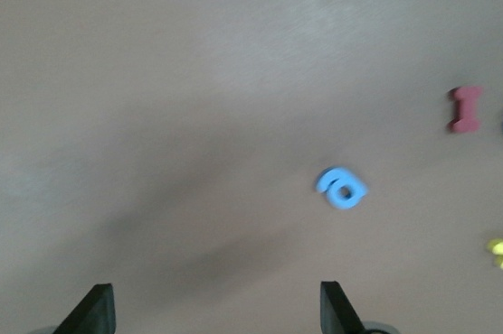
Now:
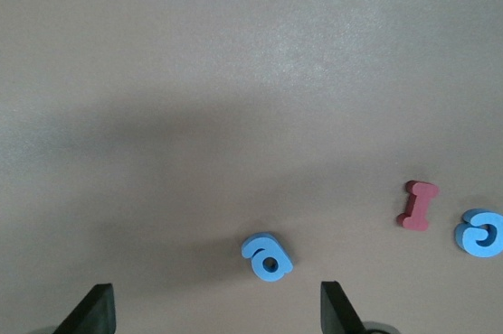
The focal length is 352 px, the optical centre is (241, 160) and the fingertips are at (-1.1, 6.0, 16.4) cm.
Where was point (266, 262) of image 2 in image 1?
[341, 191]
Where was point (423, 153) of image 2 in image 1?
[459, 60]
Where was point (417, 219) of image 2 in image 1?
[468, 122]
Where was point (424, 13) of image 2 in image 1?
out of view
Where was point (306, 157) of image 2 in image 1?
[355, 89]
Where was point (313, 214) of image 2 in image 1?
[374, 138]
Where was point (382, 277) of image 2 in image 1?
[448, 183]
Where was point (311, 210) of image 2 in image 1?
[371, 135]
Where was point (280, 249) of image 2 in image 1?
[352, 176]
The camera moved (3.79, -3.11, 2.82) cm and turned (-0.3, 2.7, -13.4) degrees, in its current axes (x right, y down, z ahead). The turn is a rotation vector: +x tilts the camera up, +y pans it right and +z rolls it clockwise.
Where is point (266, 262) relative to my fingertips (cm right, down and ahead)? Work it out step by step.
Same point in image 1: (341, 191)
Lens distortion: small
Corrected for the turn = (341, 191) rotated by (0.3, -2.7, 13.4) degrees = (314, 209)
Parallax in y = 209 − 262 = -53 px
Pixels from centre = 209 − 160 = 49 px
Depth = (focal length × move down − pixels from centre × move ahead) / parallax = (352 × (-3.11) − 49 × 2.82) / (-53) = (-1094.72 − 138.18) / (-53) = -1232.9 / (-53) = 23.3 cm
Right of the camera = (x − centre x) × depth / focal length = (266 − 241) × 23.3 / 352 = 1.7 cm
Down from the camera = (y − centre y) × depth / focal length = (262 − 160) × 23.3 / 352 = 6.8 cm
From the fingertips = (right, down, depth) − fingertips = (1.7, 6.8, 23.3) − (-1.1, 6.0, 16.4) = (2.8, 0.8, 6.9) cm
Between the fingers? no
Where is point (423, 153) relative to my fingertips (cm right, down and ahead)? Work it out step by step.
Same point in image 1: (459, 60)
Lens distortion: small
Corrected for the turn = (459, 60) rotated by (0.3, -2.7, 13.4) degrees = (454, 111)
Parallax in y = 111 − 153 = -42 px
Pixels from centre = 111 − 160 = -49 px
Depth = (focal length × move down − pixels from centre × move ahead) / parallax = (352 × (-3.11) − (-49) × 2.82) / (-42) = (-1094.72 − (-138.18)) / (-42) = -956.54 / (-42) = 22.8 cm
Right of the camera ≈ 12.0 cm
Down from the camera ≈ -0.5 cm
From the fingertips = (right, down, depth) − fingertips = (12.0, -0.5, 22.8) − (-1.1, 6.0, 16.4) = (13.1, -6.5, 6.4) cm
Between the fingers? no
